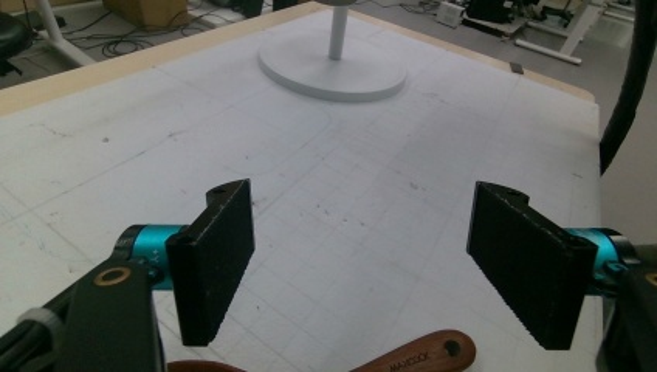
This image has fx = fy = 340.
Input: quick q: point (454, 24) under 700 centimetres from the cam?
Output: Yes
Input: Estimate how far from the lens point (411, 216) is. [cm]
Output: 29
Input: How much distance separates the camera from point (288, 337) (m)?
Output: 0.20
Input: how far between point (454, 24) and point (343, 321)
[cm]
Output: 313
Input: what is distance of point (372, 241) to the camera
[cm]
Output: 26
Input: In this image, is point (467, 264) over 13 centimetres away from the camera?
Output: Yes
